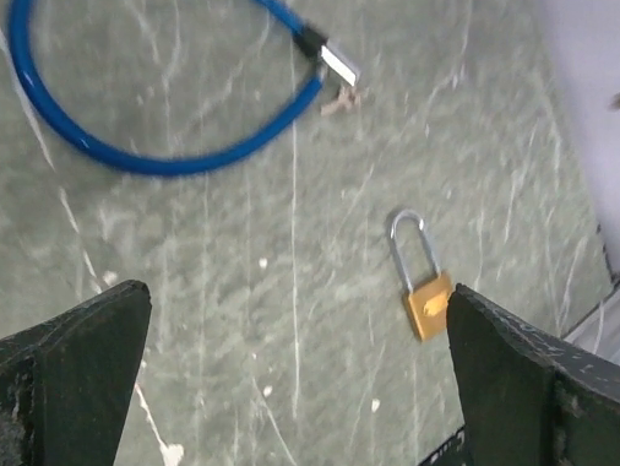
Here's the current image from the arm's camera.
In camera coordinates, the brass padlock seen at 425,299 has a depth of 483 millimetres.
